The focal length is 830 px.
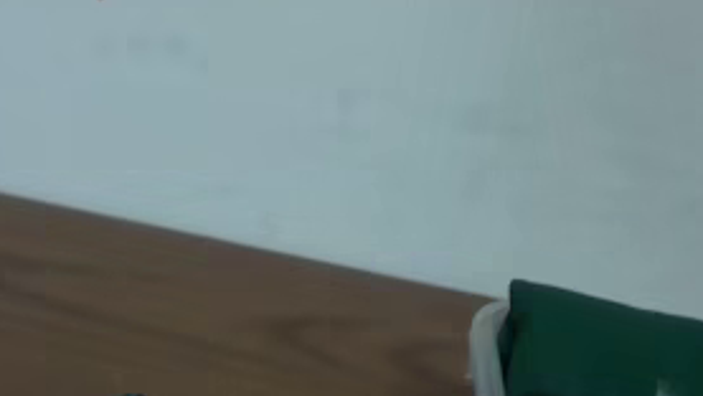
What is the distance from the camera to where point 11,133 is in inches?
26.27

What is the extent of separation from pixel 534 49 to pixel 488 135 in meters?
0.076

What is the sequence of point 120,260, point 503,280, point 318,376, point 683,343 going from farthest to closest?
point 503,280
point 120,260
point 318,376
point 683,343

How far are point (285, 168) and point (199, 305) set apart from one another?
0.122 m

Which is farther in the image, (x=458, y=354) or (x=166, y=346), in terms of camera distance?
(x=458, y=354)

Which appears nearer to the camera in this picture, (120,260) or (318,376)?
(318,376)

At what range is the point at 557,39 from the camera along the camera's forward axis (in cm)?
59.9

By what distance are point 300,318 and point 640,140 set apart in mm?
289

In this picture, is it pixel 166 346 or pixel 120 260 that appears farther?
pixel 120 260

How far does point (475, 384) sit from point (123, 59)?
1.320 ft

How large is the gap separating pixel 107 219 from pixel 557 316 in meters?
0.415

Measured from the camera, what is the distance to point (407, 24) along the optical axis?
606 mm

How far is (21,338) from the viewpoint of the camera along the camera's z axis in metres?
0.539

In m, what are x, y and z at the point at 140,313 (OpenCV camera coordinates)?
(-0.131, 0.073, 0.582)

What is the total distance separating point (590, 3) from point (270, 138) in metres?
0.261

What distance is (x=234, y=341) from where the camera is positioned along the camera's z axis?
56.9 cm

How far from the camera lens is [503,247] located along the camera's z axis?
2.188 feet

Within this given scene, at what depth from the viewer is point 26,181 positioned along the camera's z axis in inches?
26.79

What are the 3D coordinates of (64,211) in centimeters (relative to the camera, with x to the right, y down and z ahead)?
(-20.8, 0.9, 68.2)

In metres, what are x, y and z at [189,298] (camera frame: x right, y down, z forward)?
(-0.105, 0.067, 0.605)

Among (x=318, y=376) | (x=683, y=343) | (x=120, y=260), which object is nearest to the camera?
(x=683, y=343)

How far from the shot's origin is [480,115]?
627mm

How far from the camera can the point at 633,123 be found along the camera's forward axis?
61.7 centimetres
